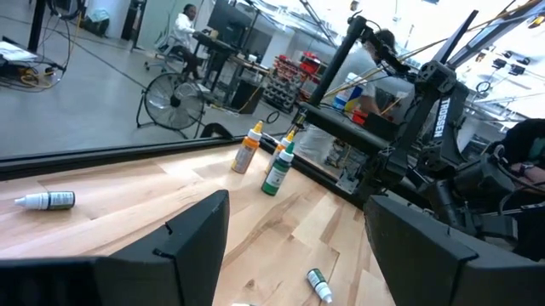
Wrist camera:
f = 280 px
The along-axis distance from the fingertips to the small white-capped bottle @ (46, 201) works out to seventeen centimetres.
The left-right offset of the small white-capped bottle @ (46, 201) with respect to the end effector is twenty-six centimetres left.
